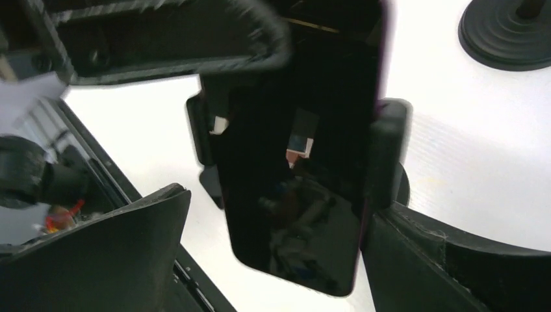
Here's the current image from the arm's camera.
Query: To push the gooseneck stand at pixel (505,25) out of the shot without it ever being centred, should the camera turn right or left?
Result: left
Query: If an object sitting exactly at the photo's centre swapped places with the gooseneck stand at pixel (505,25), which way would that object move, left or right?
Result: right
